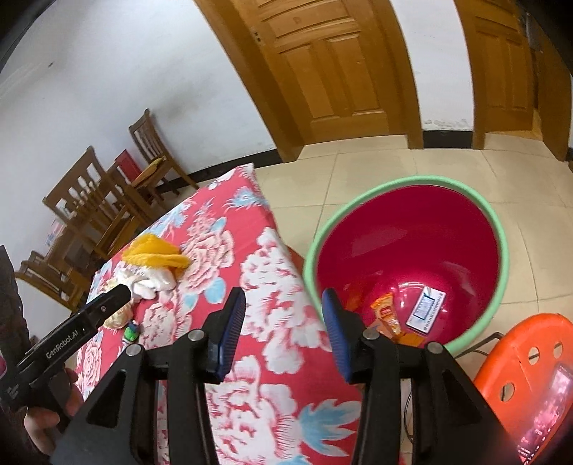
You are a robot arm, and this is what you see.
Ranking pixel 199,177 and pixel 465,162 by distance from the camera, which comes out farther?
Pixel 199,177.

Tell which is farther away: pixel 340,390 or pixel 227,186.
Pixel 227,186.

I'm checking: pixel 454,224 further than 20 cm from the camera?
Yes.

Next, the distance between pixel 135,289 and pixel 292,379.
27.6 cm.

How far from the camera would you say pixel 292,379 is?
15.9 cm.

So is pixel 135,289 further from the camera than 20 cm, would you say?
Yes.

So how far is pixel 340,390 from pixel 454,224?
27.1 cm.

Please determine how far apart pixel 199,177 and pixel 227,186 are.
176.4 cm.

